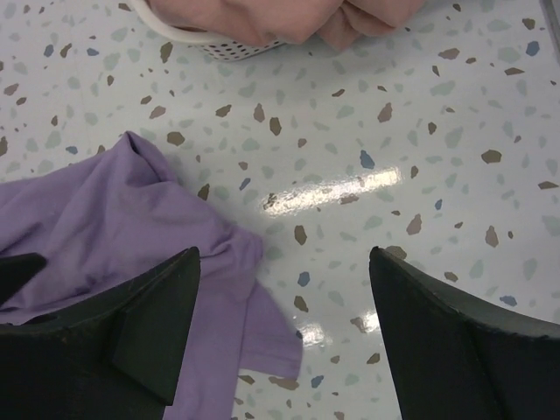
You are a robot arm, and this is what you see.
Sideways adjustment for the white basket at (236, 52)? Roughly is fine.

5 centimetres left

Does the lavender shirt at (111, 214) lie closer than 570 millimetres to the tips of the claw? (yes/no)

yes

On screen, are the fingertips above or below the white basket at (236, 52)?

below

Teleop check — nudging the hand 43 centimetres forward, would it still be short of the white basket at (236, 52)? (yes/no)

no

